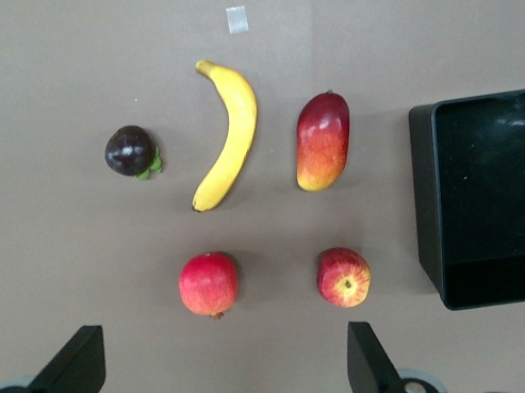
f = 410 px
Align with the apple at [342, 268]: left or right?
right

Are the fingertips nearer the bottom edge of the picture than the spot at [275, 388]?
no

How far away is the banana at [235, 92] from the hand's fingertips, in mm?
around 370 mm

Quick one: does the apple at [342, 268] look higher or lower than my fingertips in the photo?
higher

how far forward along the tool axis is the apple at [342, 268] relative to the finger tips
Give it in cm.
around 33.7 cm

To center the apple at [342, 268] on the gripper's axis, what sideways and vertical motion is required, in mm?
right by 117 mm, down by 80 mm

